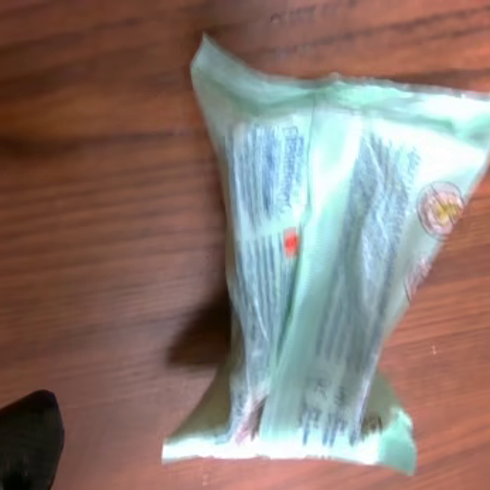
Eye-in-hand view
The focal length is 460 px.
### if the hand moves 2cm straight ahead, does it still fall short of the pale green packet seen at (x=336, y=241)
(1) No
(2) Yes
(2) Yes

